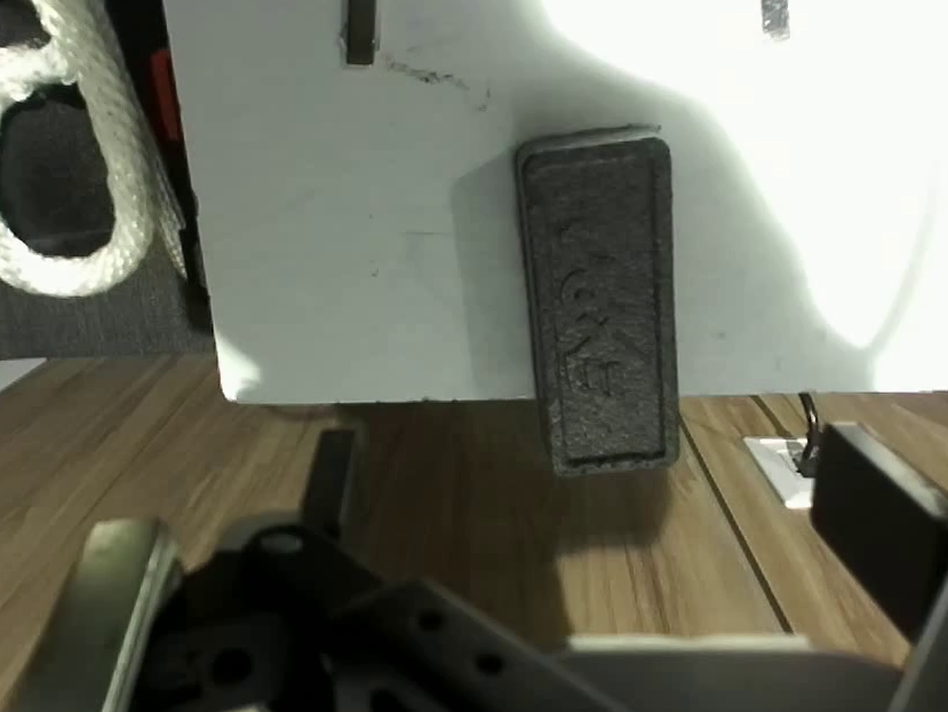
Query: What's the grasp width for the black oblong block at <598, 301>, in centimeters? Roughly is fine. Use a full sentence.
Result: To grasp the black oblong block at <598, 301>, the gripper must open about 5 cm.
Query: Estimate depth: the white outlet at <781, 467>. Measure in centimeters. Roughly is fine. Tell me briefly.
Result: The white outlet at <781, 467> sits 85 cm from the camera.
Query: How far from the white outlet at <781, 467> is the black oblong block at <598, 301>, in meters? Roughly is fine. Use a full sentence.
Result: Taking depth into account, the black oblong block at <598, 301> and the white outlet at <781, 467> are 0.63 m apart.
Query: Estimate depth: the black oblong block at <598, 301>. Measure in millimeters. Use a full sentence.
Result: The black oblong block at <598, 301> lies at roughly 304 mm from the camera.
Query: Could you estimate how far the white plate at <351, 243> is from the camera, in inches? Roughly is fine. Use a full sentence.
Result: The distance from the camera to the white plate at <351, 243> is 13 in.
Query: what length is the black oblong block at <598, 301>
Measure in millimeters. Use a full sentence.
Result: At full length, the black oblong block at <598, 301> measures close to 129 mm.
